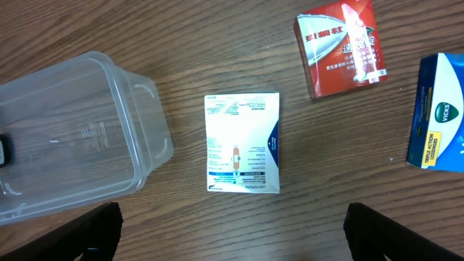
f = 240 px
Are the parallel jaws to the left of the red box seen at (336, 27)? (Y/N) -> Y
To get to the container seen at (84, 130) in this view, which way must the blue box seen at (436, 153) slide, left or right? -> left
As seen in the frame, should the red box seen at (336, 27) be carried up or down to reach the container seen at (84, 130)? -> down
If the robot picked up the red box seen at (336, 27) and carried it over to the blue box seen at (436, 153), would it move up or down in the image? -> down
